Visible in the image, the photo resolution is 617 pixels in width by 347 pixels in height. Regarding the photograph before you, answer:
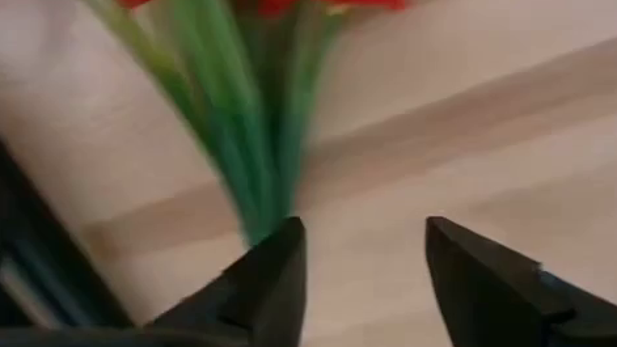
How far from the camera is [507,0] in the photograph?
0.472 ft

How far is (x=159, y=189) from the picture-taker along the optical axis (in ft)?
0.641

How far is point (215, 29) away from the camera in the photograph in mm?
129

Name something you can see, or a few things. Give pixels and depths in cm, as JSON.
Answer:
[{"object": "green stems", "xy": [245, 149], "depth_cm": 15.4}]

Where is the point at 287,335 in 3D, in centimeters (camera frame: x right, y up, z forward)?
(-0.4, -3.1, 8.2)

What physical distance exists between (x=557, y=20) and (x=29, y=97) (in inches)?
8.27

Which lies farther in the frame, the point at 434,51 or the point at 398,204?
the point at 398,204

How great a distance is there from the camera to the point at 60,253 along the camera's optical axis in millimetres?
205

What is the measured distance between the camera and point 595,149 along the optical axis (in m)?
0.164

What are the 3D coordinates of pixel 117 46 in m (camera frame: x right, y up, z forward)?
(-0.075, 0.050, 0.167)

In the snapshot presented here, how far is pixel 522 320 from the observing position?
0.202 feet

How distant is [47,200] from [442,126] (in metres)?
0.183

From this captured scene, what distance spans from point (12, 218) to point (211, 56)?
0.422 feet

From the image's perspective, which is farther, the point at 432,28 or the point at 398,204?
the point at 398,204

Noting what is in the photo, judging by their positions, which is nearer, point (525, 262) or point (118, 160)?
point (525, 262)

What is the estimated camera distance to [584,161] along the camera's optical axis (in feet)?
0.546

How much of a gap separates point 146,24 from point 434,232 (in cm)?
11.3

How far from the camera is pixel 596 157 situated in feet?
0.542
